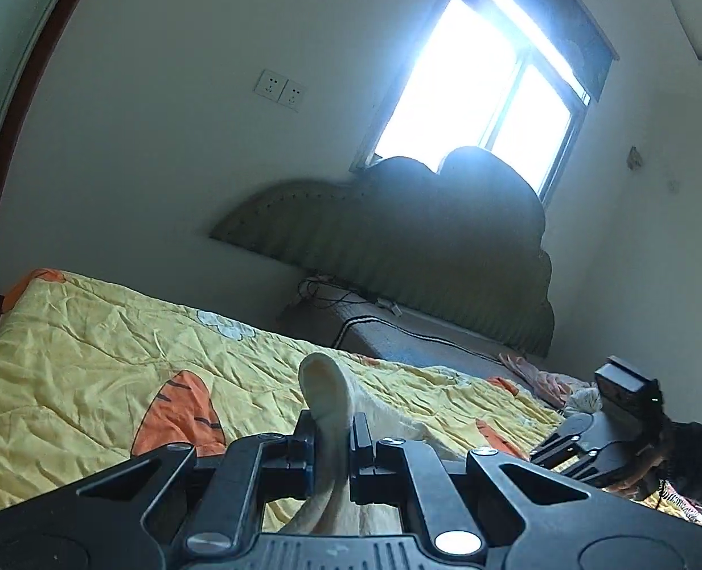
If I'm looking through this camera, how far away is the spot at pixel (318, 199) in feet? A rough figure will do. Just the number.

5

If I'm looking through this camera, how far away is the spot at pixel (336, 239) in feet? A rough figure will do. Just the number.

5

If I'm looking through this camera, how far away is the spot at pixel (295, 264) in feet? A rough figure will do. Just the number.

5

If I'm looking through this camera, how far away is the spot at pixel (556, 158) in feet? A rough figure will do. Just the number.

7

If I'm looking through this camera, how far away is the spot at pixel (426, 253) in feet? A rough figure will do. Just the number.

6

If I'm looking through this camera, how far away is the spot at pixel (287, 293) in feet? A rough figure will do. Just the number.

5

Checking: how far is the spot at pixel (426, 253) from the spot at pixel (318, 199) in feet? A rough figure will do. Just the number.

2

